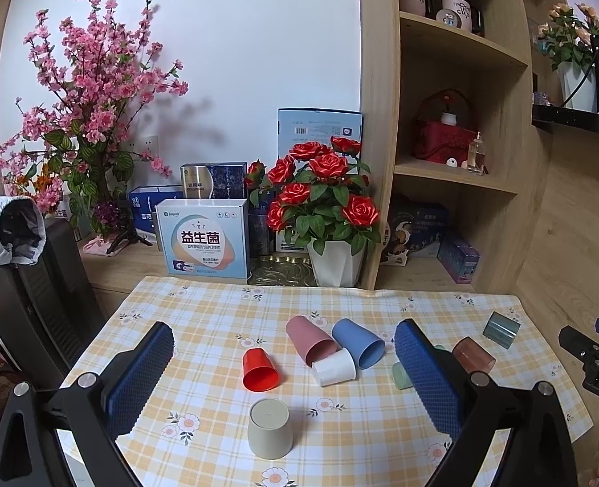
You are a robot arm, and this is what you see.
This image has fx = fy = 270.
Q1. Looking at this photo, is the white wall located at (218, 37) or the spot at pixel (156, 424) farther from where the picture was taken? Tell me briefly.
A1. The white wall located at (218, 37) is the farther one.

Q2. I'm trying to tell which is farther from the camera, the spot at pixel (166, 395) or the spot at pixel (198, 16). Tell me briefly.
A2. The spot at pixel (198, 16) is the more distant one.

Q3. Judging by depth only, is the spot at pixel (216, 464) nearer to the viewer than the spot at pixel (108, 395)? Yes or no?
A3. no

